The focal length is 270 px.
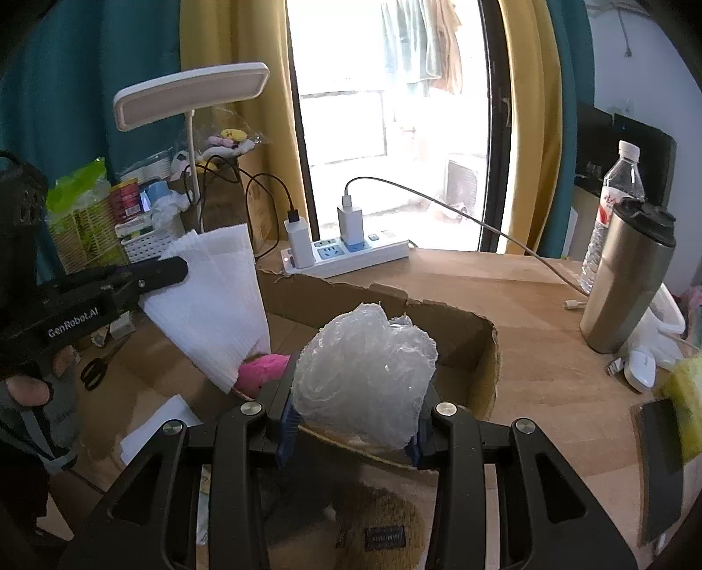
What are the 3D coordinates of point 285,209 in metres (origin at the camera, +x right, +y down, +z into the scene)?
(-0.128, -0.160, 0.537)

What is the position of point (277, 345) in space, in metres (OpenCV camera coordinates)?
(-0.075, 0.063, 0.282)

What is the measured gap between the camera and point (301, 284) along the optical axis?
0.885 ft

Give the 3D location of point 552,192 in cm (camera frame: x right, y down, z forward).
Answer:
(71.2, -32.8, 69.5)

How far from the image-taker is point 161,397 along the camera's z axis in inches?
9.17

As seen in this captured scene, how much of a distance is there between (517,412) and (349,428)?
20.1 cm

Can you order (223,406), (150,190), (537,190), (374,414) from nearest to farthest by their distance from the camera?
(374,414), (223,406), (150,190), (537,190)

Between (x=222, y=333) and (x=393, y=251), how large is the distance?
0.933 ft

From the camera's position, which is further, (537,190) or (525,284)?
(537,190)

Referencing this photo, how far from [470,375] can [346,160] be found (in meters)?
1.95

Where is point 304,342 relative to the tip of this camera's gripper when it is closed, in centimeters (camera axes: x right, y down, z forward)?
(-4.6, 2.3, 15.3)

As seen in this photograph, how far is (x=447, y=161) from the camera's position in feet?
4.95

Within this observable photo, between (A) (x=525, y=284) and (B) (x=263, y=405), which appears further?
(A) (x=525, y=284)

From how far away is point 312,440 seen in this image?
0.20 meters

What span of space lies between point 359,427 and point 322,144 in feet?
6.88

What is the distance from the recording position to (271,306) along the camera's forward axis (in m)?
0.31

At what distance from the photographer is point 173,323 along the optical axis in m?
0.16

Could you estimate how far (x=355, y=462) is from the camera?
0.18m

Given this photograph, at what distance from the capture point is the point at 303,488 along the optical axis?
0.16 meters

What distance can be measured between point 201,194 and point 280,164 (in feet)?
0.65

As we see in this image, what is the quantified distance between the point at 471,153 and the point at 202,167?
4.918ft

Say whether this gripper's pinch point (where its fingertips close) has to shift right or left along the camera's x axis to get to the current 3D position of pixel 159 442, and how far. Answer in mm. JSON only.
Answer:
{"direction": "left", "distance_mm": 56}

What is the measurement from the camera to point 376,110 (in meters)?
1.52

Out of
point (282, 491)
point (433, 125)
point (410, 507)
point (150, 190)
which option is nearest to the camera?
point (410, 507)

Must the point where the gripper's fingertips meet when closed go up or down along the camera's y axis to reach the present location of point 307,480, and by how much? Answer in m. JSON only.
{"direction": "down", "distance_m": 0.113}

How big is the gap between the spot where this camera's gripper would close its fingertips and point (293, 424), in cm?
5.1

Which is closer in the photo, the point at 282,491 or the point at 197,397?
the point at 282,491
